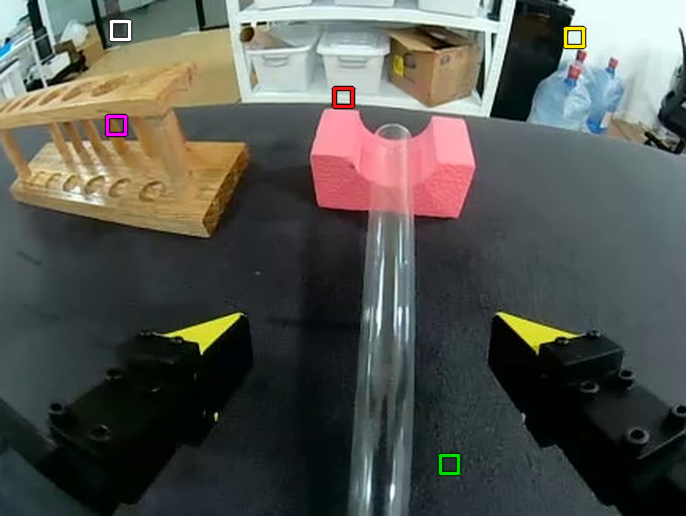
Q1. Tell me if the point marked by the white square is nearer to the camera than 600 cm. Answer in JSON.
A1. {"estimate": true}

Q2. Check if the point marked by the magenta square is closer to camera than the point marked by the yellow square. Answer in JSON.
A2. {"estimate": true}

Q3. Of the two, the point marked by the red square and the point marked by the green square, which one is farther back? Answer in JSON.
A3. {"estimate": "point marked by the red square"}

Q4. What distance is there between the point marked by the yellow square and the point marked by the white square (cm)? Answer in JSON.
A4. {"estimate_cm": 440.9}

